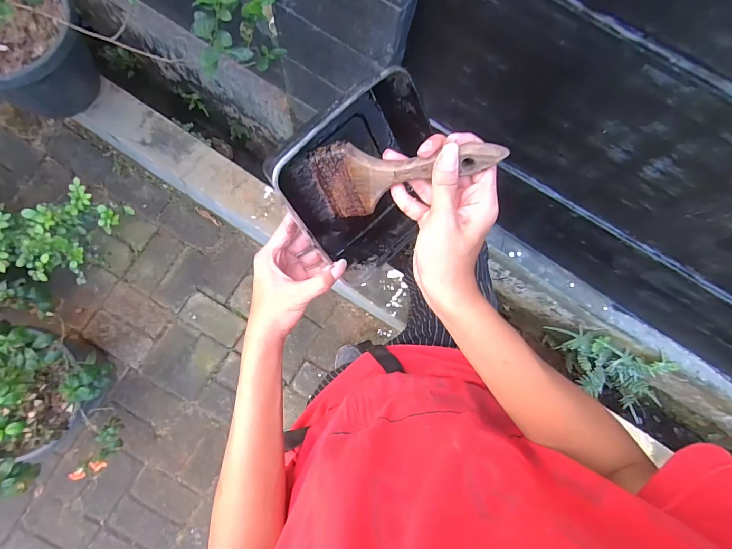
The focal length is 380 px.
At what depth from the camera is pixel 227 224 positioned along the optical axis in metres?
1.296

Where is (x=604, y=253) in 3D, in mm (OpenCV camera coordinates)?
(702, -63, 1131)

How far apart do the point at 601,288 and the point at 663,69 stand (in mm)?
829

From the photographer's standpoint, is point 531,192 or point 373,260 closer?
point 373,260

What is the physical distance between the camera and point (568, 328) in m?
1.494

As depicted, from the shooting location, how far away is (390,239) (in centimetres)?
42.6

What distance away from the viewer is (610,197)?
90.8 cm

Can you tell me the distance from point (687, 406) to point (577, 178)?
1.291 metres

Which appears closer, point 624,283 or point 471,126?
point 471,126

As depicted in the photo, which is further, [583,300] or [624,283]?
[583,300]

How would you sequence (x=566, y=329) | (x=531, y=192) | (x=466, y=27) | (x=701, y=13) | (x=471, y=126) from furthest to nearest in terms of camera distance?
(x=566, y=329)
(x=531, y=192)
(x=471, y=126)
(x=466, y=27)
(x=701, y=13)

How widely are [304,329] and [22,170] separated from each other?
3.431ft

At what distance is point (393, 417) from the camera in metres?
0.368

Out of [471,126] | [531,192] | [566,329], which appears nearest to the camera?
[471,126]

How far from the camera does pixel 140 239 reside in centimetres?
128.4

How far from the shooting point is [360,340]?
51.95 inches

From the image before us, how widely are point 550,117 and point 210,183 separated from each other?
949 mm

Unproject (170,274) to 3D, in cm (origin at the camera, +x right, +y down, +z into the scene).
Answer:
(-65.2, -0.1, 128.4)

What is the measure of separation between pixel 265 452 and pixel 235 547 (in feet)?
0.249

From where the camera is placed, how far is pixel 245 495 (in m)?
0.349

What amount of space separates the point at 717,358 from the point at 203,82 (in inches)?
77.51

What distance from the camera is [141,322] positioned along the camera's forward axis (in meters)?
1.255

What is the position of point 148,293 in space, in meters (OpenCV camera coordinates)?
(-0.718, 0.062, 1.270)
